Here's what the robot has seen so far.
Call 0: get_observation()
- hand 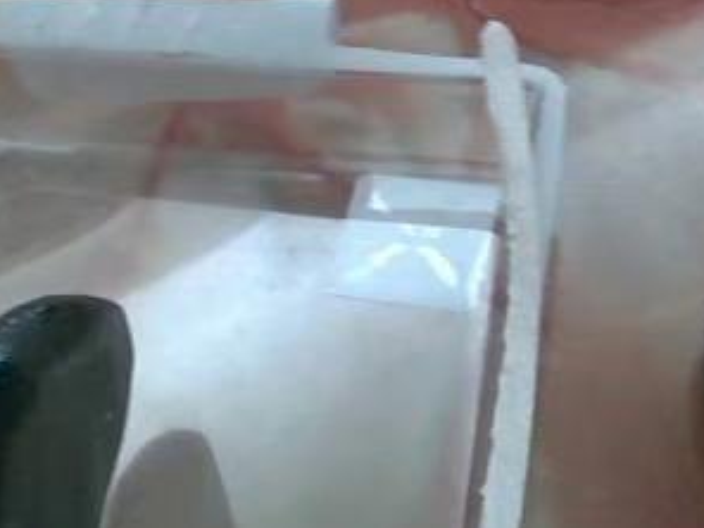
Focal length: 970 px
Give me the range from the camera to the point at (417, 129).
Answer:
13.7 centimeters
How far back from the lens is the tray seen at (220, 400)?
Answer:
11.9 centimeters
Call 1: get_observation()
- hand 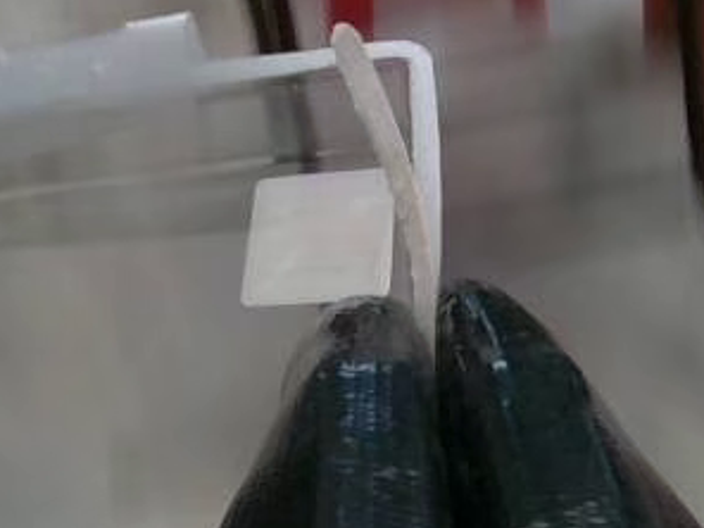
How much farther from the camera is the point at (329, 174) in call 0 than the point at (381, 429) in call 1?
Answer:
6.8 centimeters
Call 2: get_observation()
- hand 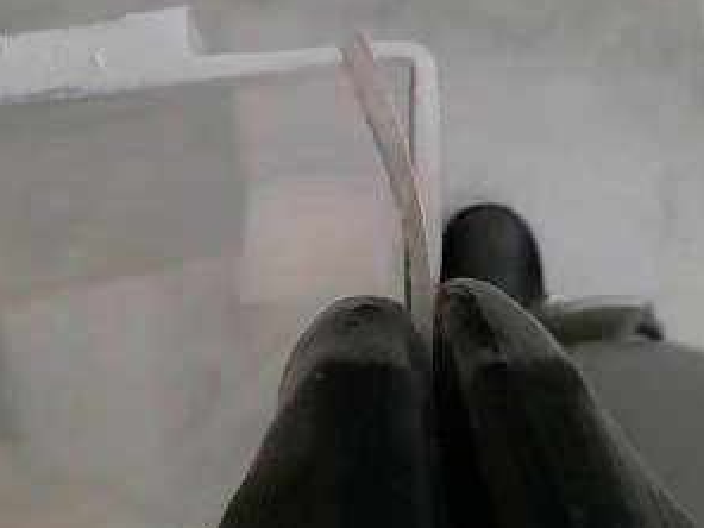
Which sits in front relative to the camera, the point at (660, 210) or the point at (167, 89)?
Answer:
the point at (167, 89)
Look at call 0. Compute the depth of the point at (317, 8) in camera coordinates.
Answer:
13.4 centimeters
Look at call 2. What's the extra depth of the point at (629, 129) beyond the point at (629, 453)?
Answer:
57.4 centimeters
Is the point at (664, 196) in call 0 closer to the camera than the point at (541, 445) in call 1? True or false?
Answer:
false
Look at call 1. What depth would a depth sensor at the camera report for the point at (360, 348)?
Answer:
7.7 centimeters
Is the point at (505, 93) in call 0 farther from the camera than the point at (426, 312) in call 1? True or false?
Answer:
true
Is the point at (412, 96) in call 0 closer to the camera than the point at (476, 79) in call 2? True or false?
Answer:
true
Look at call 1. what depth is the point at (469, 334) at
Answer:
8.1 centimeters
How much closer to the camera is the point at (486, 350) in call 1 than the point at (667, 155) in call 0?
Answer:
4.9 centimeters
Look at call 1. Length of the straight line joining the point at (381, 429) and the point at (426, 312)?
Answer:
3.1 centimeters
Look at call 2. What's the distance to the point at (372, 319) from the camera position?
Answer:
8.4 centimeters
